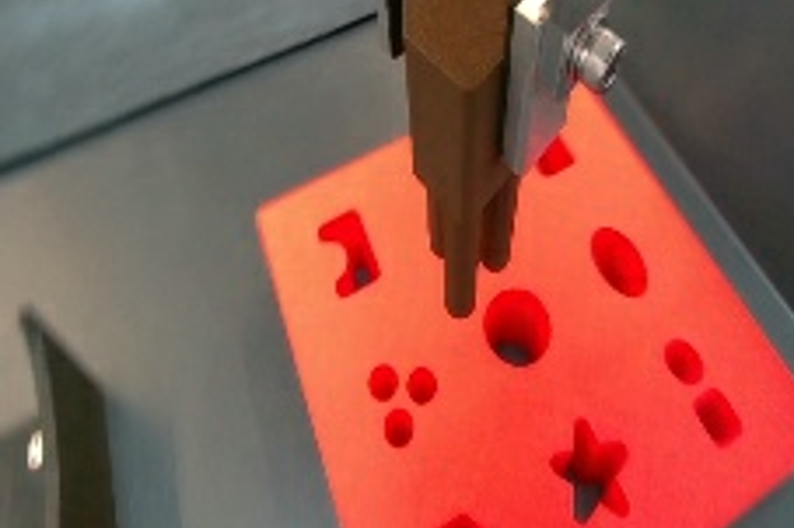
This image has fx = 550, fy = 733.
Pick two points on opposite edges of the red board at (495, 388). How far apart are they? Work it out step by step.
Actual span ≈ 23.4 cm
Opposite edges: (319, 437), (751, 318)
Span in the image = sqrt((751 - 319)^2 + (437 - 318)^2) = 448 px
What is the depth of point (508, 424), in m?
0.27
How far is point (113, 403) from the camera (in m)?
0.33
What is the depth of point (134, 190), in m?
0.40
